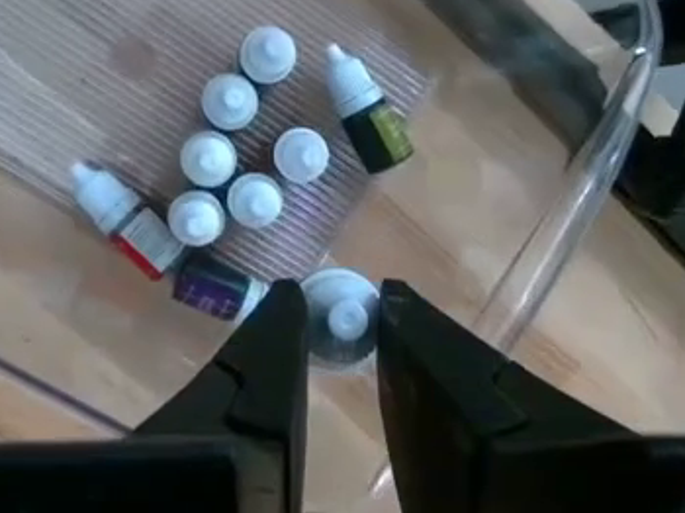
Question: Could you tell me whether the small bottle at (376,130) would fit into a gap 30 mm wide? Return a boolean.
Answer: True

Question: Along its longest axis, how long is the small bottle at (376,130) in mm?
Answer: 49 mm.

